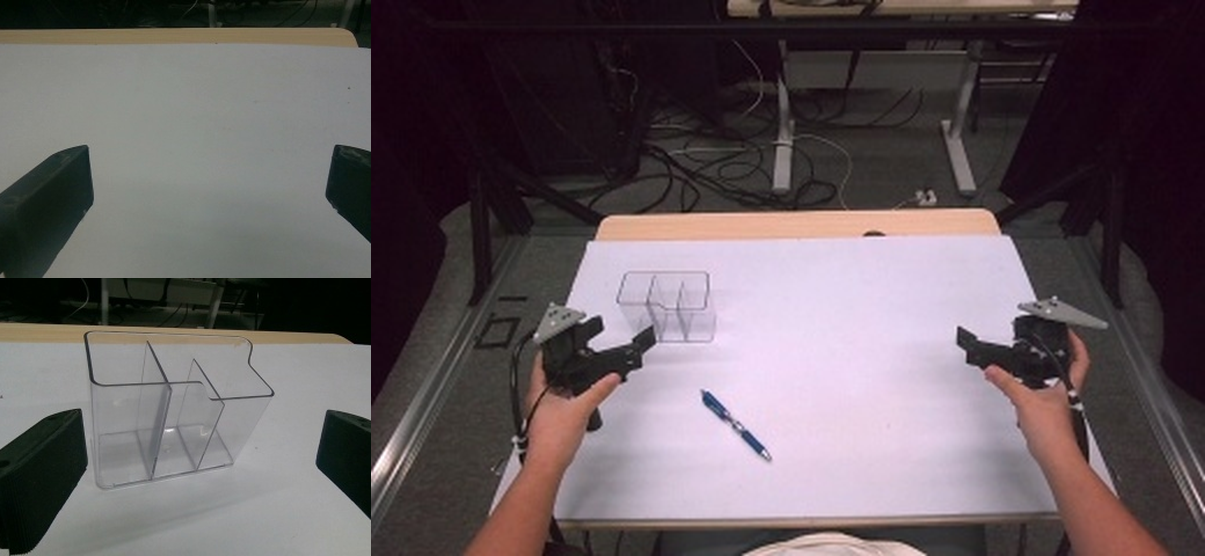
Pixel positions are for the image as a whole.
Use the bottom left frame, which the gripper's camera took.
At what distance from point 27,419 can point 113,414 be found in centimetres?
13.5

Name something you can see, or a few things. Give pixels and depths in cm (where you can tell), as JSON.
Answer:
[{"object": "clear divided organizer", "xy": [172, 408]}, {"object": "white table", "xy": [315, 382], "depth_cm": 39.6}]

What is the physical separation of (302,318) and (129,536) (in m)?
1.35

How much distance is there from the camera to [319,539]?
0.20 meters

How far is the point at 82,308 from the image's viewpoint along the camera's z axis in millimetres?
1817

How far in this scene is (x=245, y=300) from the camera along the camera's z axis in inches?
97.88

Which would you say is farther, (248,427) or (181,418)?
(248,427)

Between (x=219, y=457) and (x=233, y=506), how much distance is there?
42 millimetres

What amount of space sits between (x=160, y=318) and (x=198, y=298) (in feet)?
1.33

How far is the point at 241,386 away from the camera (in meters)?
0.22

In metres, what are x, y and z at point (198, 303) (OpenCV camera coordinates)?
(0.096, -0.820, 1.803)

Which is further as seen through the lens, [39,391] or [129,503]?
[39,391]

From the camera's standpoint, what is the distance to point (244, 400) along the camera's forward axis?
175 mm

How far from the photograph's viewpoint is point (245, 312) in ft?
8.48

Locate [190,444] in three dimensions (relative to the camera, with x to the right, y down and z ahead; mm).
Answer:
(4, 21, 194)

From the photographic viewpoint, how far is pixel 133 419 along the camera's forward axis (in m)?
0.15

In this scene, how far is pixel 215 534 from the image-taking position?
0.19 metres

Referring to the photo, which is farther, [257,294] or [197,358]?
[257,294]
